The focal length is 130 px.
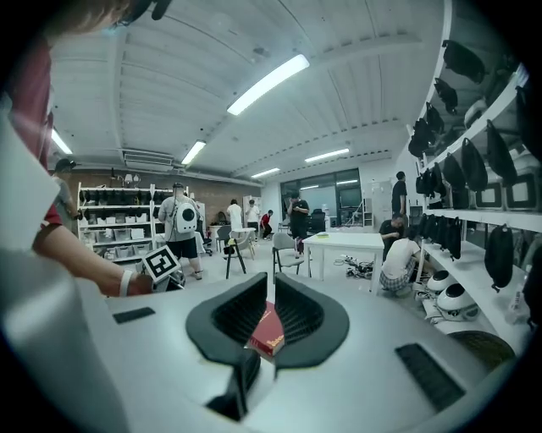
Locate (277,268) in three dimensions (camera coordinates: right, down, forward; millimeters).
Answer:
(133, 1123, 2354)

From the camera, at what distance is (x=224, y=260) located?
2936 millimetres

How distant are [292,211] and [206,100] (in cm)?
277.7

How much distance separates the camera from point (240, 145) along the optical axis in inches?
121.93

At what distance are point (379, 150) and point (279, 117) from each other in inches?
135.37

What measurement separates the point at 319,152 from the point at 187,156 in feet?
12.008

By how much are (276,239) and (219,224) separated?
11.168 ft

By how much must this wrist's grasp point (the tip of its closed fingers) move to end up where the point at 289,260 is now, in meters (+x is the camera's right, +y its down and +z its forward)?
(0.255, 0.613, 1.514)

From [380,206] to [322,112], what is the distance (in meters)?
3.130

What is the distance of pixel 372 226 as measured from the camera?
130.67 inches

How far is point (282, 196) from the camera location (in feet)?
18.637

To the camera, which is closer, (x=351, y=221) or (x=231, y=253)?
(x=231, y=253)

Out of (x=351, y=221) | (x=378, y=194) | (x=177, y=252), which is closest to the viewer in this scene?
(x=177, y=252)

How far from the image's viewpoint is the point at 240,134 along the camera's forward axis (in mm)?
2619

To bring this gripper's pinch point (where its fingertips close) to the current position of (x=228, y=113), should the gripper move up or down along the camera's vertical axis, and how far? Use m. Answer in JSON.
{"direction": "up", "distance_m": 1.808}

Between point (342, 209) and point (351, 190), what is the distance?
76.9 cm

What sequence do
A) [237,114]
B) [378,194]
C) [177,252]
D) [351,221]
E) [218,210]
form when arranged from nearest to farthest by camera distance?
1. [237,114]
2. [177,252]
3. [378,194]
4. [351,221]
5. [218,210]

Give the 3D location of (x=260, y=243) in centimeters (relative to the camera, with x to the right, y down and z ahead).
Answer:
(-36.7, 117.4, 454.3)

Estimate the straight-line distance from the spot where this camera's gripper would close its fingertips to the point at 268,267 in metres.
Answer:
2.573

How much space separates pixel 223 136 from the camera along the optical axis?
2.637m

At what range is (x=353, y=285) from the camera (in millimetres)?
1474

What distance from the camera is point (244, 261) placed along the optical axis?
282.2 centimetres

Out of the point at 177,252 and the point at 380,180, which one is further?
the point at 380,180

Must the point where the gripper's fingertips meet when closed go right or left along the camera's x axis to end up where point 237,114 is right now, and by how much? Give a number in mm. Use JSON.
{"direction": "left", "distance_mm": 467}

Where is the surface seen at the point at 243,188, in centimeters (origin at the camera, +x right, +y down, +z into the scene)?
(-122.3, -103.2, 565.5)

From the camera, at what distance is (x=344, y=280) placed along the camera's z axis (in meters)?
1.657

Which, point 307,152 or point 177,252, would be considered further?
point 307,152
